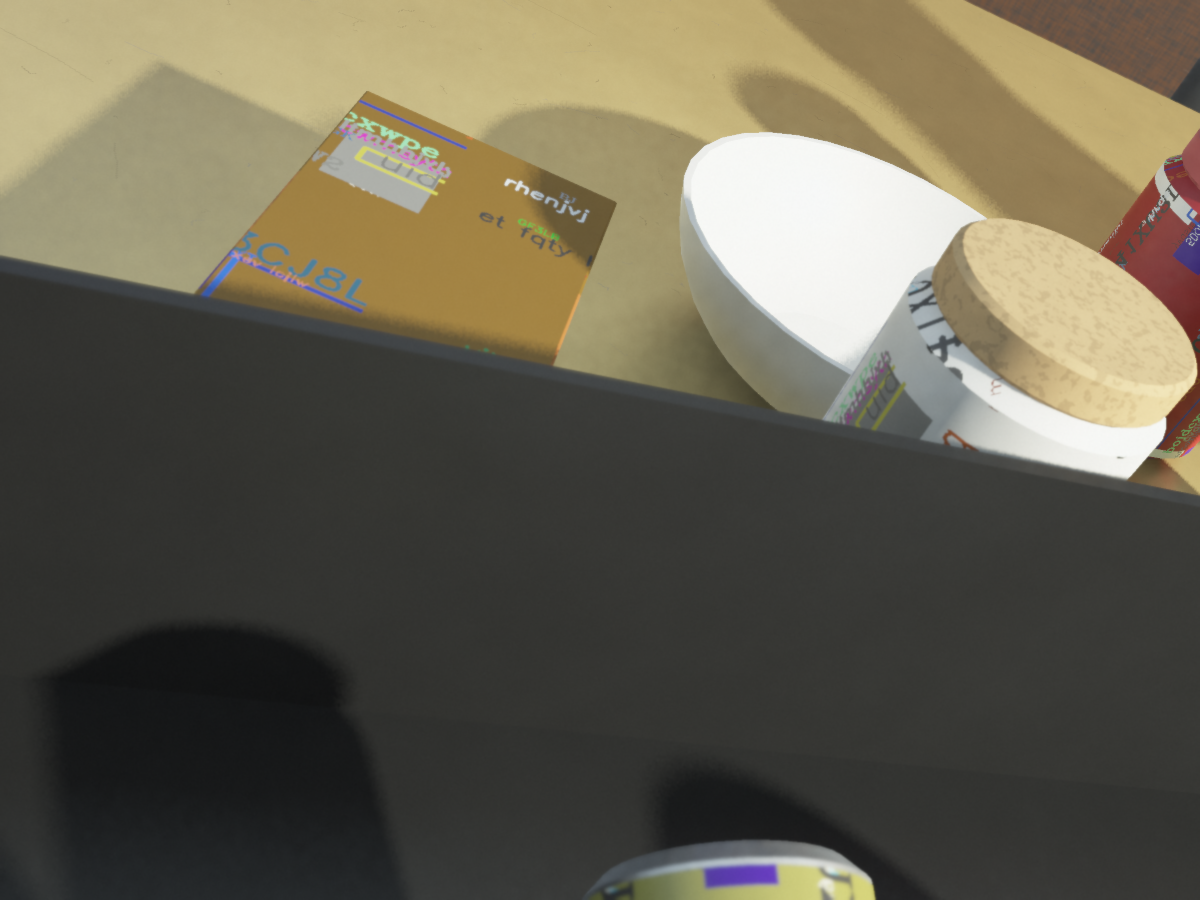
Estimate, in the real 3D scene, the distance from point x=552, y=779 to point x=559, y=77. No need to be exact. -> about 408 mm
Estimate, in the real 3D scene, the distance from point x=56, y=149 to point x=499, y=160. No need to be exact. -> about 157 mm
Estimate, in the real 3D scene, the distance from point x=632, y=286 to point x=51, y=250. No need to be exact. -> about 219 mm
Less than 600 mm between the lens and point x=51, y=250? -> yes
